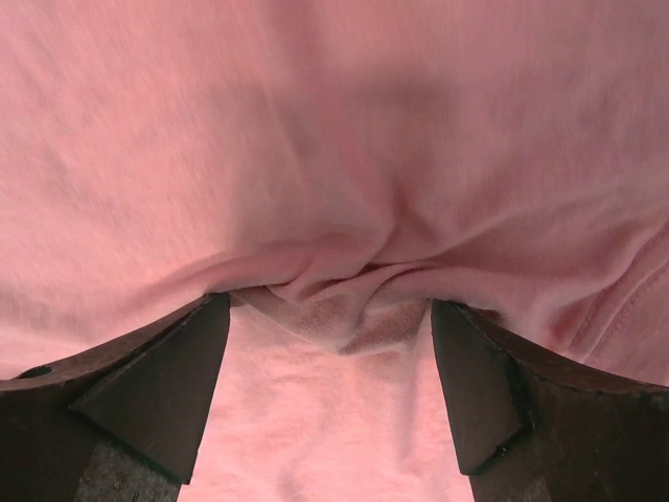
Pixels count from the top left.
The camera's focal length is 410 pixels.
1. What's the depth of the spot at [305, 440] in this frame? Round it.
20 centimetres.
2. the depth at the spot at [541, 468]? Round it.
7 centimetres.
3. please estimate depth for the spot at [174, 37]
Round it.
10 centimetres.
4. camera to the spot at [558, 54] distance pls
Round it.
10 centimetres.
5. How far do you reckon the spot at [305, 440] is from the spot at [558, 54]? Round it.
19 centimetres.
